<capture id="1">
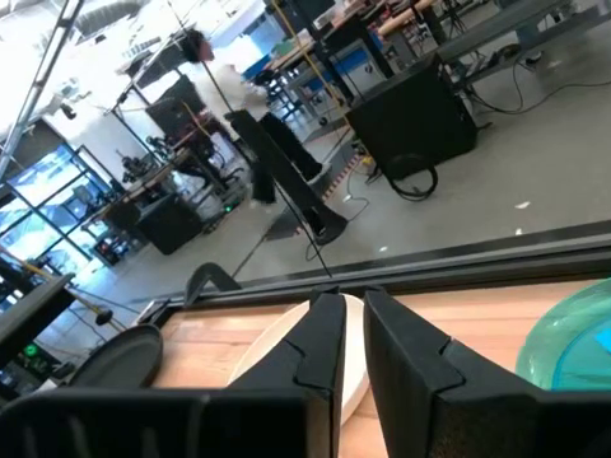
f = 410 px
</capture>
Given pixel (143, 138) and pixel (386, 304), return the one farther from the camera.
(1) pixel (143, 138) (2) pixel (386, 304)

(1)

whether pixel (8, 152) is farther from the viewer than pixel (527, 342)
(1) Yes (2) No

(1)

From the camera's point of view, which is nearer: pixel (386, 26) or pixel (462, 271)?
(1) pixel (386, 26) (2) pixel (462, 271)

(2)

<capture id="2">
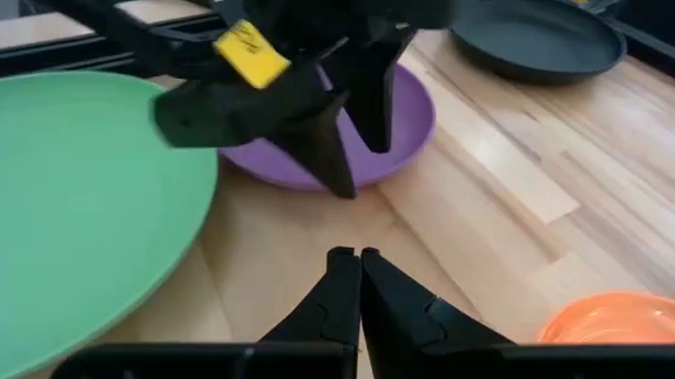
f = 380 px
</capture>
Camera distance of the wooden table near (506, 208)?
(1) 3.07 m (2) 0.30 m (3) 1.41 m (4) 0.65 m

(2)

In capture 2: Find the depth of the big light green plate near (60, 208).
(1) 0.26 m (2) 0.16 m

(1)

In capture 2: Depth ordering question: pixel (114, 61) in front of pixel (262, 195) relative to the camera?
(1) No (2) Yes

(1)

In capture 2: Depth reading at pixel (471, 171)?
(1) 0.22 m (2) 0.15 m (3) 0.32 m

(3)

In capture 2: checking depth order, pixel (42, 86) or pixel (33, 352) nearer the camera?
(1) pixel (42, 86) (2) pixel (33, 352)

(2)

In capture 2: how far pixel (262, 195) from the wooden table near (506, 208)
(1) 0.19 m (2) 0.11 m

(1)

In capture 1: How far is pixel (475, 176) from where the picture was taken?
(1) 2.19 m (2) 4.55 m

(1)

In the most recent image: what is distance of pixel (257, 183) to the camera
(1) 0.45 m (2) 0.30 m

(2)

